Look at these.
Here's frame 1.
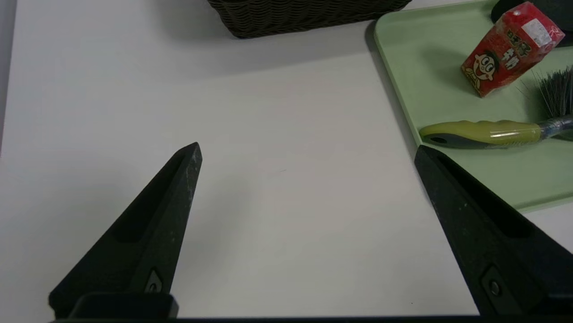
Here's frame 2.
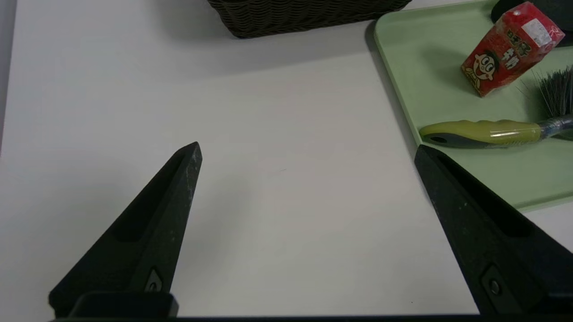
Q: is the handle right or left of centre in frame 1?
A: right
